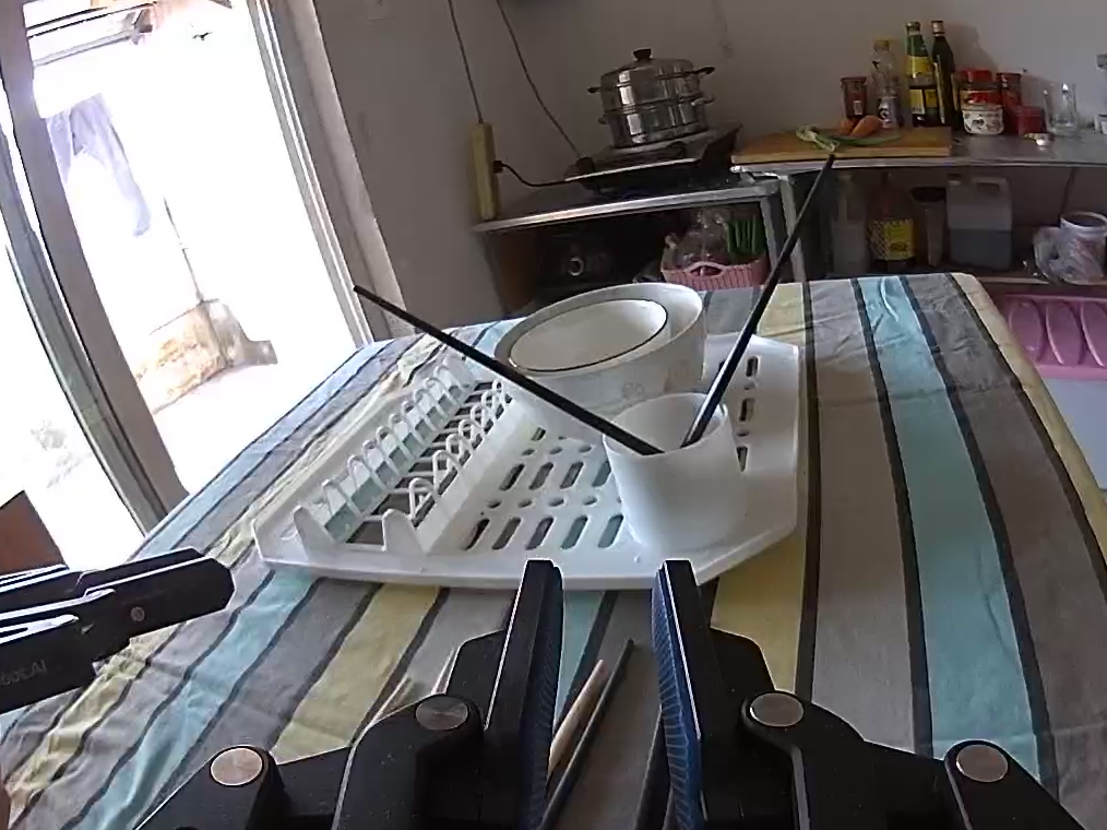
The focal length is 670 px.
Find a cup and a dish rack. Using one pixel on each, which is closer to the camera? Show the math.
Cup: at (681, 501), depth ≈ 33.3 cm
Dish rack: at (530, 487), depth ≈ 45.3 cm
Compare the depths: 33.3 < 45.3
Closer: cup
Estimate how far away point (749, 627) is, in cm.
30.5
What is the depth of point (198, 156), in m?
2.538
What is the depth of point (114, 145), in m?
2.087
